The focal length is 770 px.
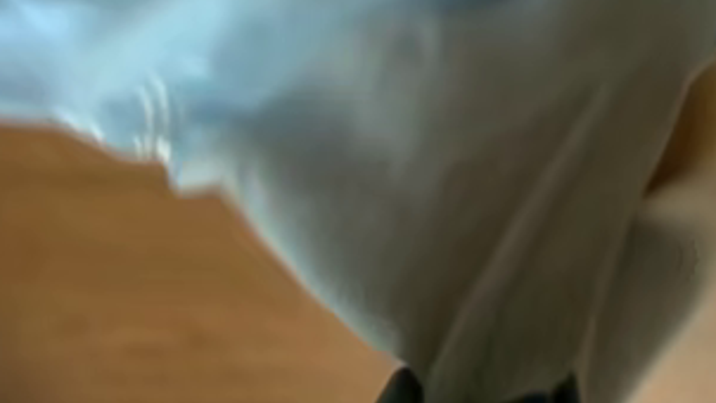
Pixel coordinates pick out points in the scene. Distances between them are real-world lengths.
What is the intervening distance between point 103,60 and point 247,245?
106mm

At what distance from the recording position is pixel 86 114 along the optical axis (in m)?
0.363

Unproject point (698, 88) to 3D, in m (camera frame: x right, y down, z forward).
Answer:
(0.124, -0.041, 0.265)

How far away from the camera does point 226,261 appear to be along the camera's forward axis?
1.266ft

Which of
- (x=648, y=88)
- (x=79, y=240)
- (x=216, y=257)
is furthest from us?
(x=79, y=240)

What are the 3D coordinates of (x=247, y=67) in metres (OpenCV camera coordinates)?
(-0.045, -0.056, 0.321)

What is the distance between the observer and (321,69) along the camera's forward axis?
30.8cm

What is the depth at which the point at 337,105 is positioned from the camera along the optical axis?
0.311 metres

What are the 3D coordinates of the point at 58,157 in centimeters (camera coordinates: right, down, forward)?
(-14.6, -2.3, 39.6)

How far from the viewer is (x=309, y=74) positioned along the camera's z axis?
311 mm

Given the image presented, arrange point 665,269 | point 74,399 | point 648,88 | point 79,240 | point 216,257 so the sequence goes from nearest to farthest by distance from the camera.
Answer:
point 648,88, point 665,269, point 216,257, point 79,240, point 74,399

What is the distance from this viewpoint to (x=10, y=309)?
1.511ft

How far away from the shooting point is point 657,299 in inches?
12.06

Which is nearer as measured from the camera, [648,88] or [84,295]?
[648,88]

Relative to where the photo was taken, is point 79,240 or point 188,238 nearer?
point 188,238

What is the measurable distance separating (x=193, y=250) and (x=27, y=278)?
114 millimetres

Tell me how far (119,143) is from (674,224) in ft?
0.811

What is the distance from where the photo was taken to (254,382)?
0.416m

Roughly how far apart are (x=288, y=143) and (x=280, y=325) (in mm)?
107

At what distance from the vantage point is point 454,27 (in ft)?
0.919

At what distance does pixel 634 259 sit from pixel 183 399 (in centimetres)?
26.1

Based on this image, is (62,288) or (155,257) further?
(62,288)

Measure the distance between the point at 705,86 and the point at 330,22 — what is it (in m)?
0.143
